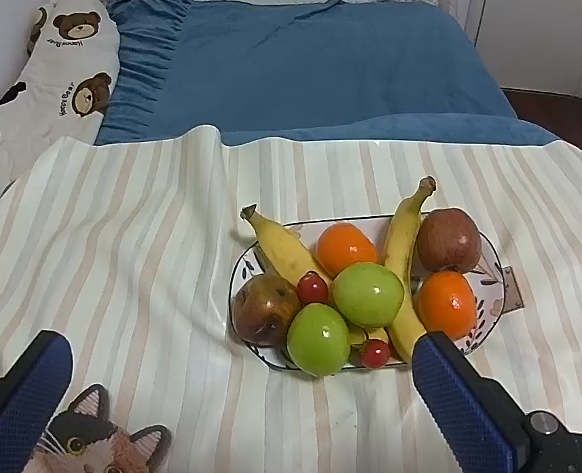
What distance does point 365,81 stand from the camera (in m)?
1.13

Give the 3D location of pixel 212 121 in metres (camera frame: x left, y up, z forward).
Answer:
(0.200, 0.295, 1.036)

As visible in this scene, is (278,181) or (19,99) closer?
(278,181)

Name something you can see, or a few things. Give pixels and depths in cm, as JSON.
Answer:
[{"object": "oval patterned plate", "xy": [490, 310], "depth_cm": 37.5}, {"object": "bear-print pillow", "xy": [61, 71], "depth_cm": 103.0}, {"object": "striped cloth", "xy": [136, 268], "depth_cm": 39.6}]

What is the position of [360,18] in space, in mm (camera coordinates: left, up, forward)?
(-269, 773, 1344)

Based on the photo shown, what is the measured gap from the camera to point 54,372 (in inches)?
3.68

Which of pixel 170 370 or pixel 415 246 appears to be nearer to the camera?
pixel 170 370

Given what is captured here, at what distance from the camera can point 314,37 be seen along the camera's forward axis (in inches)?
49.90

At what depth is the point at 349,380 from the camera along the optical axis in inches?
14.35

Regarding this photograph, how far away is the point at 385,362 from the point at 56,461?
297 mm

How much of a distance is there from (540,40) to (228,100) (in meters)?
1.71

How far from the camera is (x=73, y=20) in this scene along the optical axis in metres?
1.08

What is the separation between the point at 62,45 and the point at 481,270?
1.27m

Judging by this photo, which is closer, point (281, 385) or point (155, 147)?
point (281, 385)

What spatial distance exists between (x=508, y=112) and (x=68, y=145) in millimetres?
1120

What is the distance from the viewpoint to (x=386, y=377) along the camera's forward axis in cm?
36.1

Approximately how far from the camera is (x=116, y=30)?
1212 millimetres

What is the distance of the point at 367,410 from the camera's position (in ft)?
1.14
